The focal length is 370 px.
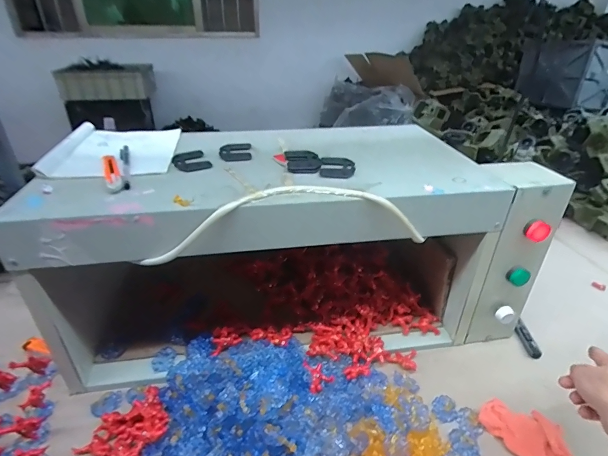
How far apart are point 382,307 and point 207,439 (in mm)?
320

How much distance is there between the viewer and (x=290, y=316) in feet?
2.022

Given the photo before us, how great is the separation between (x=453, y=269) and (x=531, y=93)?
202.8 cm

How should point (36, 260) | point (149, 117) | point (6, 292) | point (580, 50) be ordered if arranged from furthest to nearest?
1. point (149, 117)
2. point (580, 50)
3. point (6, 292)
4. point (36, 260)

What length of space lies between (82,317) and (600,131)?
1214 mm

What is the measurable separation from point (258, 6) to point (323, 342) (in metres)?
2.477

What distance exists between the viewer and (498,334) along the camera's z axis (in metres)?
0.609

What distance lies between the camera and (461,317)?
563 millimetres

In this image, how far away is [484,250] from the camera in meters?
0.500

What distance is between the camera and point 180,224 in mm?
400

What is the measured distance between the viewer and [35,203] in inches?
16.08

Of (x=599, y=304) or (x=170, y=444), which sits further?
(x=599, y=304)

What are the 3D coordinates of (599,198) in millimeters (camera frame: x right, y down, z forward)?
(718, -72, 889)

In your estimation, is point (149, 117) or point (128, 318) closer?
point (128, 318)

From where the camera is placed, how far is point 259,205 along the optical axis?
415 millimetres

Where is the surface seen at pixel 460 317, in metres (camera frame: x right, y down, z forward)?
(0.242, 0.138, 0.565)

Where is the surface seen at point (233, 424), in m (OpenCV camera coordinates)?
(-0.084, 0.235, 0.437)

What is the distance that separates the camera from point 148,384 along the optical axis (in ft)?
1.685

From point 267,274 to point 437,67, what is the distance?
6.920ft

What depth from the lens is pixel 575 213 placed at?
928mm

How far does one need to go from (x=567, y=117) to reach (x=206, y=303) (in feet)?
4.308

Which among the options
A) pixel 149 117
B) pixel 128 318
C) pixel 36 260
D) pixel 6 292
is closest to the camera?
pixel 36 260

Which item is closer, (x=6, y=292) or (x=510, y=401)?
(x=510, y=401)
